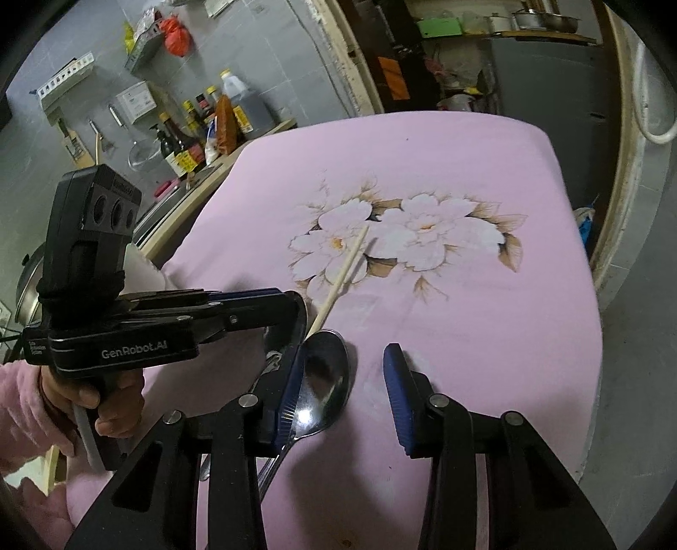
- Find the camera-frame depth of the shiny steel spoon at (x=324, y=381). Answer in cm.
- about 11.9 centimetres
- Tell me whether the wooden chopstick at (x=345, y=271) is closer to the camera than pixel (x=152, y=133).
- yes
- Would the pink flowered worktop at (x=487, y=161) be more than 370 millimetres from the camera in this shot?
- no
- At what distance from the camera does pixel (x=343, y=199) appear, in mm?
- about 249 millimetres
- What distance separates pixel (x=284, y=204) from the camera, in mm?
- about 289 millimetres
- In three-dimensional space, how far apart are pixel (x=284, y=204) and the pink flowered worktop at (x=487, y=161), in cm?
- about 22.5 centimetres
